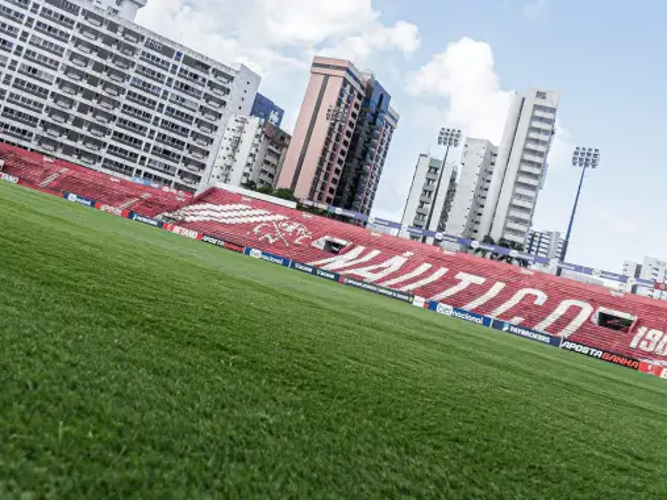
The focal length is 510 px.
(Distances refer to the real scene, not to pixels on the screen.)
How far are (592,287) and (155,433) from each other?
3043cm

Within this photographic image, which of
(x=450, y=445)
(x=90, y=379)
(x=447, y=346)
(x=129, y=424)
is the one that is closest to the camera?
(x=129, y=424)

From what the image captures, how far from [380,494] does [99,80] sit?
74.6m

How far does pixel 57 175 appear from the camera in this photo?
3973cm

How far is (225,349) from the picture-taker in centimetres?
373

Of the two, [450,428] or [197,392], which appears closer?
[197,392]

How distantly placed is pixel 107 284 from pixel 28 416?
12.0 ft

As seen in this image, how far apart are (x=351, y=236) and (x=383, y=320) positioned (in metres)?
24.3

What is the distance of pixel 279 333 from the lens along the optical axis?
512cm

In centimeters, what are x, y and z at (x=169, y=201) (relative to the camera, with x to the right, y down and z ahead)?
(-1281, -374, 4015)

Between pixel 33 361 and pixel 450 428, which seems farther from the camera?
pixel 450 428

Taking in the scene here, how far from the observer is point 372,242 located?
34.3 meters

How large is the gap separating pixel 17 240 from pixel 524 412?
6.36 metres

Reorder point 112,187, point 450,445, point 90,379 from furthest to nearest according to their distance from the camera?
point 112,187 > point 450,445 > point 90,379

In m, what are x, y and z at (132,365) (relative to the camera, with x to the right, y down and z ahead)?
(-1.06, 0.61, 2.71)

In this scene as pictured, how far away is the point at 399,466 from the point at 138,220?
33953 mm

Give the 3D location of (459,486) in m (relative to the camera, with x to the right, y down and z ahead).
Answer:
(0.58, 1.09, 2.31)

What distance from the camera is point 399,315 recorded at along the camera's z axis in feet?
47.2

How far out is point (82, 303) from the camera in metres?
3.99

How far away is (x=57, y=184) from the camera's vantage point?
38.4 m

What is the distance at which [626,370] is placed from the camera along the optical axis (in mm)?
18616

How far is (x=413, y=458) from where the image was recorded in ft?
8.21

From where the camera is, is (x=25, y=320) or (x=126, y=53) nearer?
(x=25, y=320)
